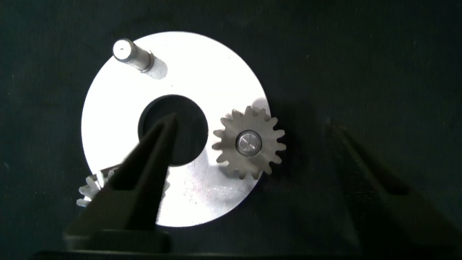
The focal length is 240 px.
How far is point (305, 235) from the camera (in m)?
0.167
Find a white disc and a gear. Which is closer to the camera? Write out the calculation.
White disc: at (211, 76), depth ≈ 15.9 cm
Gear: at (249, 145), depth ≈ 13.6 cm
Compare the depths: 13.6 < 15.9
Answer: gear
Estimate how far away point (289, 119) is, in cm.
16.4
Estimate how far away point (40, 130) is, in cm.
17.7
